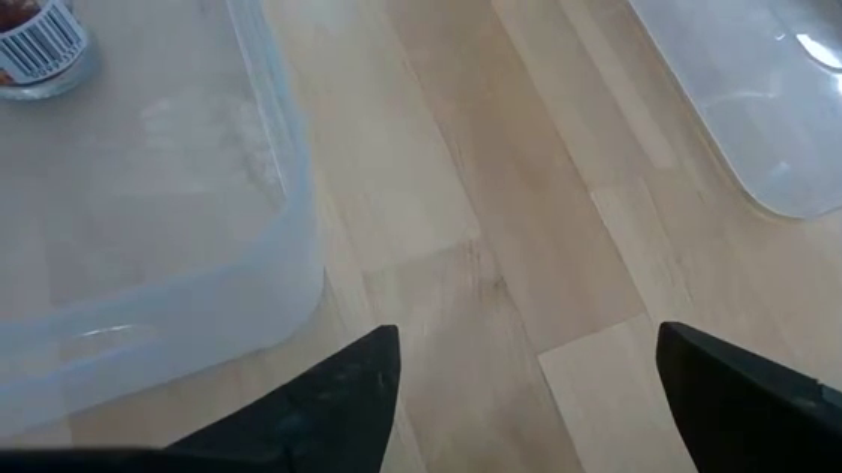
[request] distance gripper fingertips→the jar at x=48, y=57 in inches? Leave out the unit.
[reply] 7.5
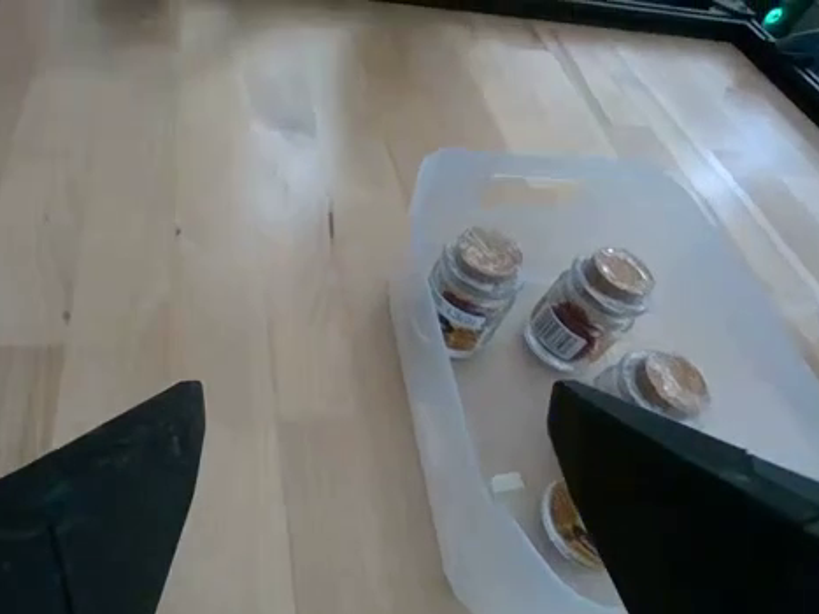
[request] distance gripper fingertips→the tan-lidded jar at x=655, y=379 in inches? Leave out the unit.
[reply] 6.5
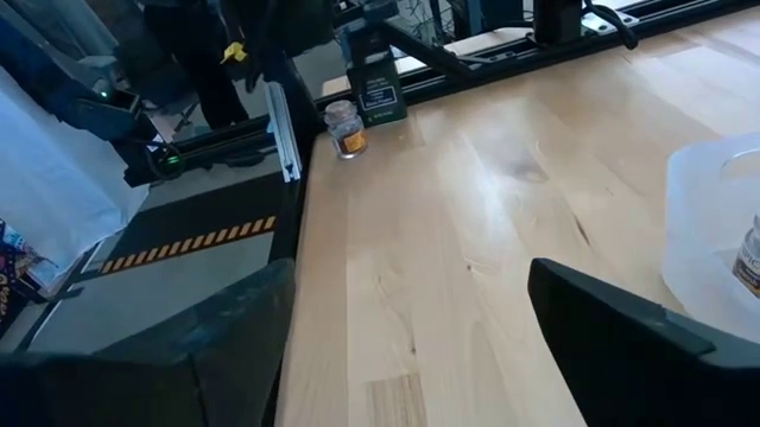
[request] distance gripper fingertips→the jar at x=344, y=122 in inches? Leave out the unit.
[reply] 13.7
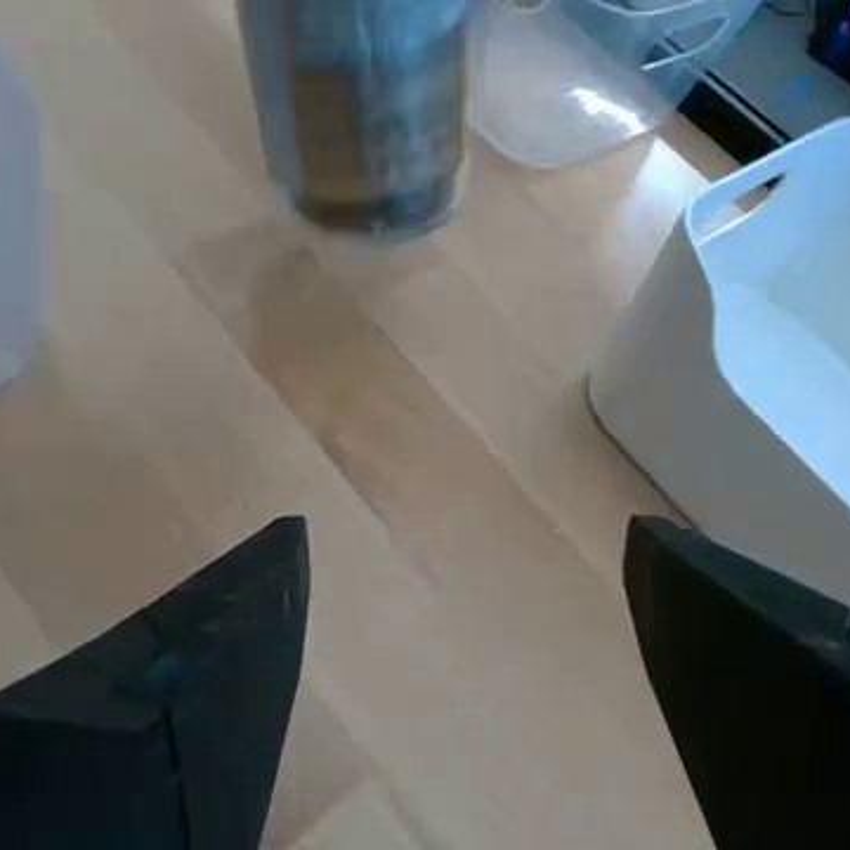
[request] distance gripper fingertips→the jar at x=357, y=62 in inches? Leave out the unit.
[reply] 5.5
